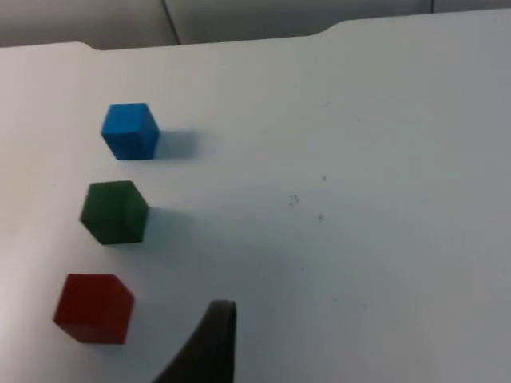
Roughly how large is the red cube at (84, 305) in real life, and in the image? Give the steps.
Physical size ≈ 6.6 cm
Opposite edges: (60, 300), (129, 316)
Size in the image = √((129 - 60)² + (316 - 300)²) = 71 px
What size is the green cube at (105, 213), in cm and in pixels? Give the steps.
Physical size ≈ 7.6 cm
Opposite edges: (80, 215), (148, 210)
Size in the image = √((148 - 80)² + (215 - 210)²) = 68 px
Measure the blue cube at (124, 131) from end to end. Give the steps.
Physical size ≈ 7.2 cm
Opposite edges: (101, 132), (158, 130)
Size in the image = √((158 - 101)² + (132 - 130)²) = 57 px
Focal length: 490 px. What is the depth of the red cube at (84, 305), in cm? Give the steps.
Depth = focal length · physical size / size in the image = 490 · 6.6 / 71 = 45.5 cm
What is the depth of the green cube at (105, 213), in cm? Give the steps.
Depth = focal length · physical size / size in the image = 490 · 7.6 / 68 = 54.8 cm
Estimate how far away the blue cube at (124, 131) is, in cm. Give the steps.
Depth = focal length · physical size / size in the image = 490 · 7.2 / 57 = 61.9 cm
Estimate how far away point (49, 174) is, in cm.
63.1
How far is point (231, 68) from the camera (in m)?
0.693
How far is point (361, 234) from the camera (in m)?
0.495
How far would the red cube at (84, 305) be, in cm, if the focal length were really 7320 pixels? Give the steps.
Depth = focal length · physical size / size in the image = 7320 · 6.6 / 71 = 680.5 cm
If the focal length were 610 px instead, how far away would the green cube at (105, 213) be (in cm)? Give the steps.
Depth = focal length · physical size / size in the image = 610 · 7.6 / 68 = 68.2 cm
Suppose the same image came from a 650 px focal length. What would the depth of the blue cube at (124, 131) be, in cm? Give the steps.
Depth = focal length · physical size / size in the image = 650 · 7.2 / 57 = 82.1 cm
